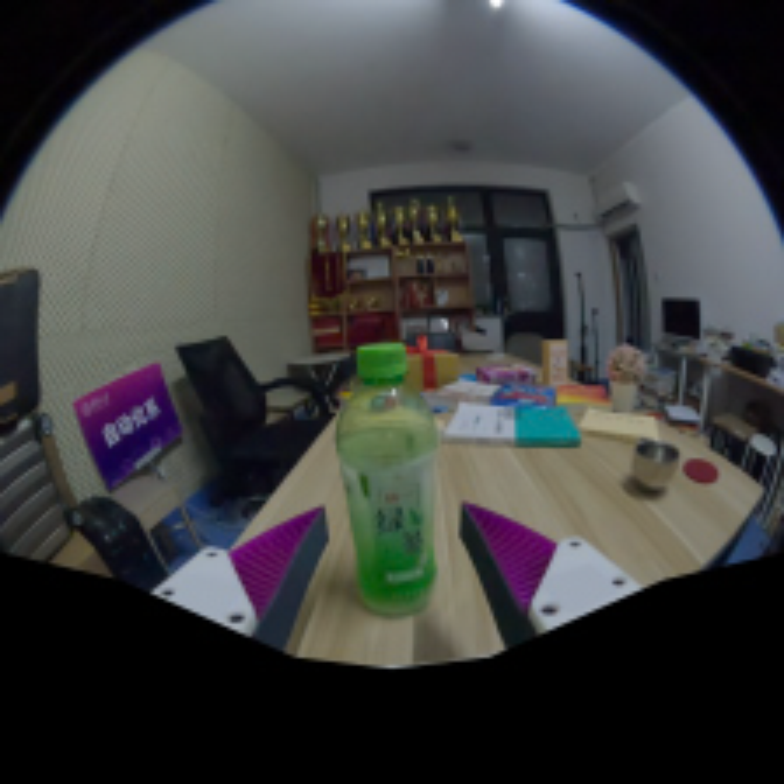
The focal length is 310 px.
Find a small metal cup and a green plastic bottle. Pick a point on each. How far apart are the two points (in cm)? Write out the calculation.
Small metal cup: at (645, 470), depth ≈ 28.1 cm
Green plastic bottle: at (386, 435), depth ≈ 16.3 cm
Offset in the image plane ≈ 34.1 cm
Depth offset = 28.1 − 16.3 = 11.8 cm
Distance = √(offset in the image plane² + depth offset²) = √(34.1² + 11.8²) = 36.1 cm
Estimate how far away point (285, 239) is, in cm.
256.3
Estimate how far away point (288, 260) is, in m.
2.68
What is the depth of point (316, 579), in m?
0.24
